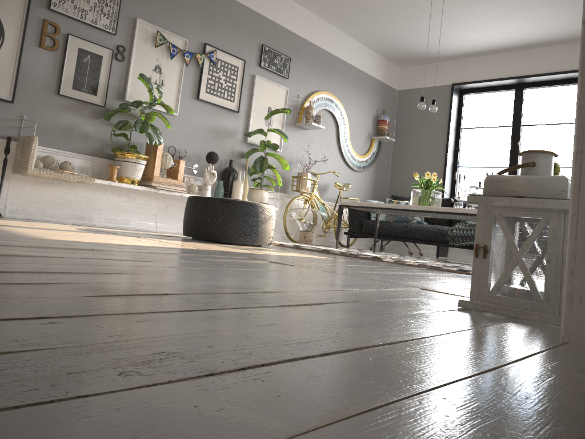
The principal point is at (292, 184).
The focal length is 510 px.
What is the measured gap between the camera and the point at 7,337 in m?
0.60

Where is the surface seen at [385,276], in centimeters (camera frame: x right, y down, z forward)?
(43, 42, 235)

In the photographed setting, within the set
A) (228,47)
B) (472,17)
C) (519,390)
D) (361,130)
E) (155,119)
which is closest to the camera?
(519,390)

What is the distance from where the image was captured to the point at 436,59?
7731 millimetres

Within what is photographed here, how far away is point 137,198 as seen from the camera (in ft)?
15.7

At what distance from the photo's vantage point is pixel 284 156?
6.30m

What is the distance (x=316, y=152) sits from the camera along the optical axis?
676 centimetres

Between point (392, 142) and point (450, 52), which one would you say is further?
point (392, 142)

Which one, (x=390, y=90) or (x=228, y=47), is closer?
(x=228, y=47)

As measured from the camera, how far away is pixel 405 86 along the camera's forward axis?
8.19 metres

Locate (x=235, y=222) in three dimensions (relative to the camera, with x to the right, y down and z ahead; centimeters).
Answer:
(-42, 28, 375)

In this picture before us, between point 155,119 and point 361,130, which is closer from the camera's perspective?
point 155,119

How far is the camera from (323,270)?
2237 mm

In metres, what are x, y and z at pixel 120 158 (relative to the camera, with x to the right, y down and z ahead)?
(-1.49, -0.23, 4.39)

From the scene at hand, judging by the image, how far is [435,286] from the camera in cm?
209

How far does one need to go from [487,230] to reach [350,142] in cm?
589

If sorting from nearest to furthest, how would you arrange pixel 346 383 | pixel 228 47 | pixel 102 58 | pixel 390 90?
pixel 346 383 → pixel 102 58 → pixel 228 47 → pixel 390 90

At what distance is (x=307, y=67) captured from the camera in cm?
658

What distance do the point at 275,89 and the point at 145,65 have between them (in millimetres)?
1781

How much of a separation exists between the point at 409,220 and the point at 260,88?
243cm

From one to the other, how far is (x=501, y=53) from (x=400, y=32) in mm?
1557

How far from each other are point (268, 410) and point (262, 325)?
402 millimetres

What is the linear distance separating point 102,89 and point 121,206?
42.1 inches
